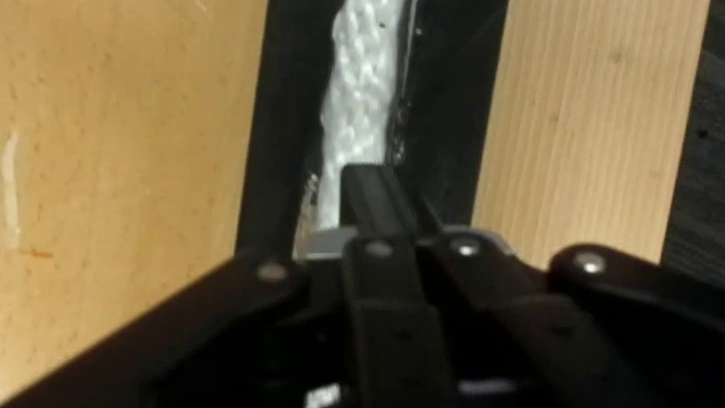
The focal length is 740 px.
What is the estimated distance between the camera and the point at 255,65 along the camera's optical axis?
0.26 metres

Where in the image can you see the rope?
[375, 10]

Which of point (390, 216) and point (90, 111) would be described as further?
point (90, 111)

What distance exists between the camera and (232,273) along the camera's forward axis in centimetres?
11.5

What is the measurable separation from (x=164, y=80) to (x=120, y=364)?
183 mm

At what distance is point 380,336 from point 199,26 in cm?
19.2

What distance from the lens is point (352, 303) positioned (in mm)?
104

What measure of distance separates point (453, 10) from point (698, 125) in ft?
3.66

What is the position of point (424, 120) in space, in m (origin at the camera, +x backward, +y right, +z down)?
(-0.213, 0.017, -0.024)

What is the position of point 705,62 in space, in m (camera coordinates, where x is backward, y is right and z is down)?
(-1.198, 0.524, -0.219)

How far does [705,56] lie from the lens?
3.928ft

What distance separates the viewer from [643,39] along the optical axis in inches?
10.92

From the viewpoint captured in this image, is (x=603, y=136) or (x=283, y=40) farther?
(x=603, y=136)

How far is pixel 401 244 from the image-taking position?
128mm

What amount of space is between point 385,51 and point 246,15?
0.08 metres

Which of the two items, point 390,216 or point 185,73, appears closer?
point 390,216

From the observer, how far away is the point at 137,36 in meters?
0.26

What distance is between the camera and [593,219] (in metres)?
0.28
